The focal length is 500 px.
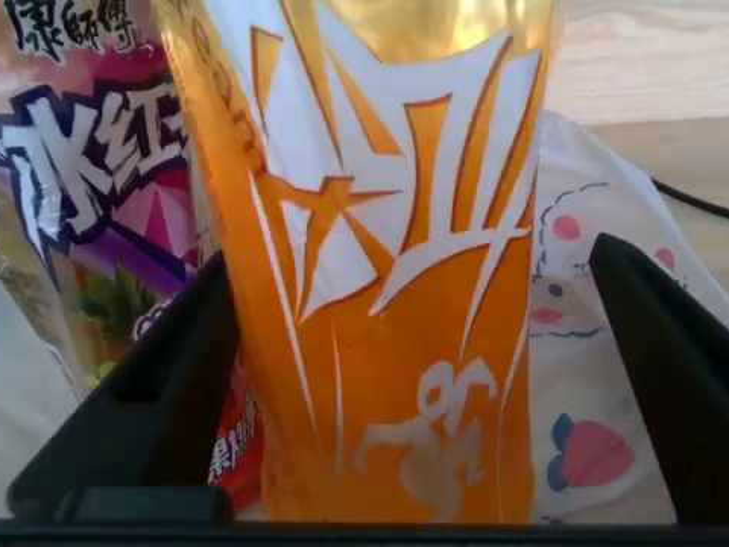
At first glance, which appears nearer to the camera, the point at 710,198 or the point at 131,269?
the point at 131,269

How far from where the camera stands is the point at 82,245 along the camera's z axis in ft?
0.328

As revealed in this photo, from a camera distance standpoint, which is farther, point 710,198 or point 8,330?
point 710,198

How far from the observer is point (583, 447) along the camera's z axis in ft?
0.503

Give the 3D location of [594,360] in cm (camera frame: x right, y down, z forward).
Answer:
(8.4, 3.2, 18.0)

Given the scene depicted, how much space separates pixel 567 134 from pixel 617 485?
0.418 ft

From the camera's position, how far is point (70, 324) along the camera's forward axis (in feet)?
0.351

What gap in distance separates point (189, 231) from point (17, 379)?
8.8 centimetres

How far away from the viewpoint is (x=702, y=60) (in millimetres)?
360

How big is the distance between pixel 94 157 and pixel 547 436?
0.148 metres

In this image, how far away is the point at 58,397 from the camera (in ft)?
0.534

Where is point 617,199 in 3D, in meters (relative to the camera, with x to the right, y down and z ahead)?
(0.092, -0.027, 0.178)

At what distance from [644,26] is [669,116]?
0.236 ft

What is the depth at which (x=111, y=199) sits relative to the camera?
0.100 m

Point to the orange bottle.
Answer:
(392, 274)

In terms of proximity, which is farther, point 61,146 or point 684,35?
point 684,35

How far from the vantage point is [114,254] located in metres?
0.104

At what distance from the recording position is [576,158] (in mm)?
188
